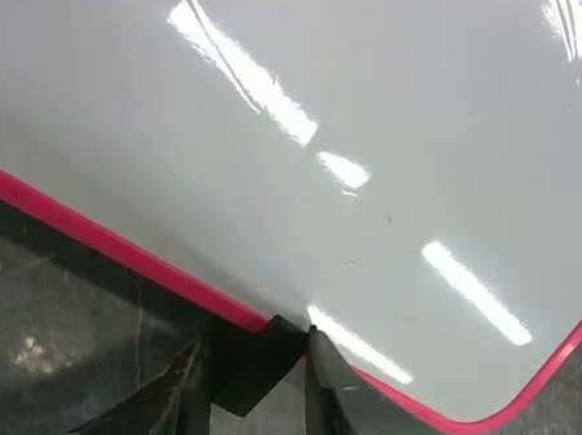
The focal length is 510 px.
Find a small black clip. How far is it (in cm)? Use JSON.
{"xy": [258, 363], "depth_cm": 13.9}
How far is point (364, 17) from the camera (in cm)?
13.2
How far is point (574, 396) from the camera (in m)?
0.295
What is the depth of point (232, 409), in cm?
14.8
